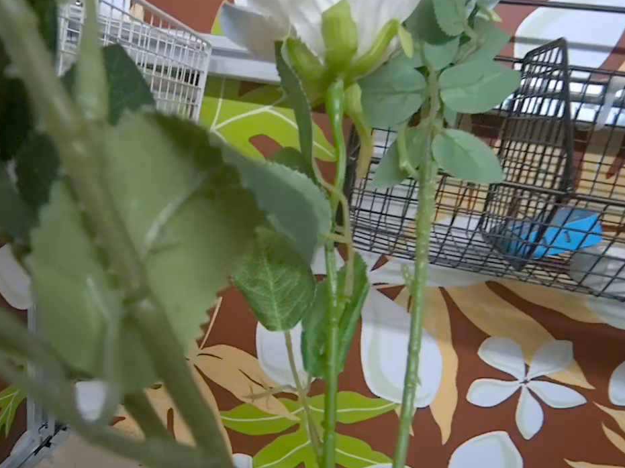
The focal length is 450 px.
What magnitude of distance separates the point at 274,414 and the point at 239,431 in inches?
1.91

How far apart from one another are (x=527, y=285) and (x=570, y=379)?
3.63 inches

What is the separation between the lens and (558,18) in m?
0.390

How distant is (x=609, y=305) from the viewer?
43.2cm

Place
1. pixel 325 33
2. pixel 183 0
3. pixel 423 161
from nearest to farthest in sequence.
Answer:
pixel 325 33, pixel 423 161, pixel 183 0

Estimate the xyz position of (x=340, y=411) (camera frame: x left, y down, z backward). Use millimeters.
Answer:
(-26, 176, -474)

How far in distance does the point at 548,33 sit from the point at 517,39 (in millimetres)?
21

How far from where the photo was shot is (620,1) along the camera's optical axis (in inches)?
15.19

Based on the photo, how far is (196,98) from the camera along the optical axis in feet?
1.285

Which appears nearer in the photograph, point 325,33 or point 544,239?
point 325,33

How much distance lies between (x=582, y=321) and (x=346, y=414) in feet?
0.746

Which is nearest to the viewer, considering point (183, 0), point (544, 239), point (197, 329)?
point (197, 329)

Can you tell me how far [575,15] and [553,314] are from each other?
0.228 metres

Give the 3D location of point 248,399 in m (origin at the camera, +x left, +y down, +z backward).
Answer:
(0.073, 0.173, -0.482)

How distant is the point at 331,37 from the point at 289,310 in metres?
0.095

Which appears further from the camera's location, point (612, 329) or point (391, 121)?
point (612, 329)

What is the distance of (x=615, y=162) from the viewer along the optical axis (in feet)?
1.335

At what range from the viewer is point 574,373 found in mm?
445

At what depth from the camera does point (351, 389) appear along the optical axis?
46.9 cm

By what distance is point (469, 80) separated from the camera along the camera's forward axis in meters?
0.229

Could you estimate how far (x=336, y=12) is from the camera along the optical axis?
6.69 inches

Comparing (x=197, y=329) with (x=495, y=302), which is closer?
(x=197, y=329)

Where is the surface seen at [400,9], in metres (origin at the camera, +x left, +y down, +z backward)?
(-0.031, -0.078, -0.183)
